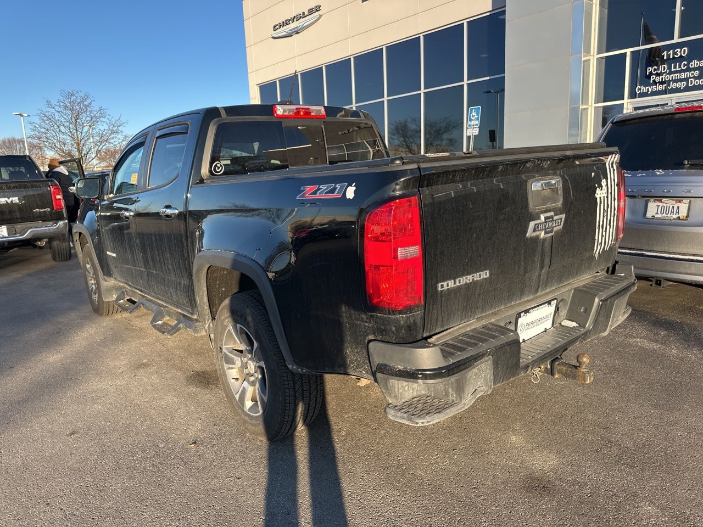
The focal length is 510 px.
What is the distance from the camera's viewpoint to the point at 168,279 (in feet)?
12.9

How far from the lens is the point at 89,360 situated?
4.64m

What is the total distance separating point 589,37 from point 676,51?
5.29ft

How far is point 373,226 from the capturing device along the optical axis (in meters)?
2.15

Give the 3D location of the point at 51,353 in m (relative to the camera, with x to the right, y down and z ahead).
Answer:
(-2.87, 0.86, 4.86)

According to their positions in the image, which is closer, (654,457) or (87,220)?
(654,457)

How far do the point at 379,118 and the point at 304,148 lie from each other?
12165mm

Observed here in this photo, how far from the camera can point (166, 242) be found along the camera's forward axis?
3.79m

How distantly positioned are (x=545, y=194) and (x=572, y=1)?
9.43 metres

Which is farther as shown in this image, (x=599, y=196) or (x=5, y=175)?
(x=5, y=175)

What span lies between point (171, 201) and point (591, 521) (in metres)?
3.18

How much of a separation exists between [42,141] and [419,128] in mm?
20604

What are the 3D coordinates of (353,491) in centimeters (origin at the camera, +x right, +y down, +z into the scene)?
(1, 117, 262)

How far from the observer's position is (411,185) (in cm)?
214

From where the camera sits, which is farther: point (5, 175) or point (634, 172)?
point (5, 175)

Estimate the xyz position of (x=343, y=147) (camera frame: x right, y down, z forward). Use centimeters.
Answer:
(-7, -100, 438)

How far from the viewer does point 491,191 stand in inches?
96.1

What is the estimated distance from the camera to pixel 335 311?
2371 millimetres

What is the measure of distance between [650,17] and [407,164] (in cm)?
1056

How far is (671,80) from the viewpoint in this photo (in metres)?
9.88

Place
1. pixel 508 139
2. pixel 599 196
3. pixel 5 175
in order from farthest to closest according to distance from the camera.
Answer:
pixel 508 139 → pixel 5 175 → pixel 599 196

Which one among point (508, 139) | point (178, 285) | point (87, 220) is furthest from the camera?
point (508, 139)

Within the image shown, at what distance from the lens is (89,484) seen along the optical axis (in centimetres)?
279
